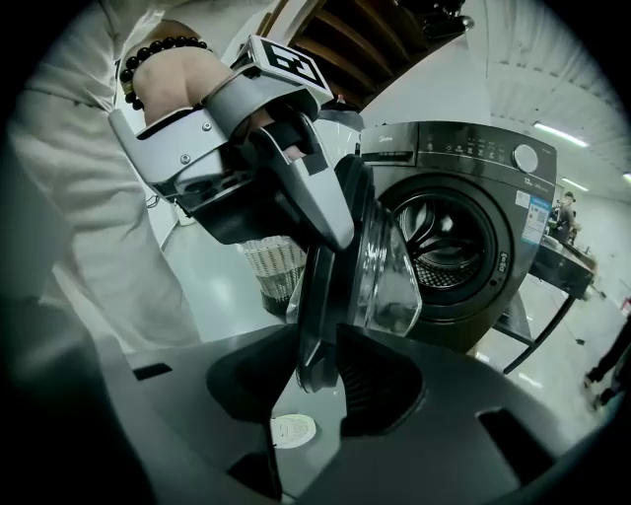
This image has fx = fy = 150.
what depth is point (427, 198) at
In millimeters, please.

The camera is 358 mm from point (427, 198).

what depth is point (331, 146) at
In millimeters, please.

The camera is 679 mm from point (331, 146).

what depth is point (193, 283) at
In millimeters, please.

The camera is 1110 mm from point (193, 283).

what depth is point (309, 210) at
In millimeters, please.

The camera is 109 mm from point (309, 210).

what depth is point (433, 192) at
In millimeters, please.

The camera is 337 mm from point (433, 192).

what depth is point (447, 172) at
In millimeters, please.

The camera is 286 mm from point (447, 172).

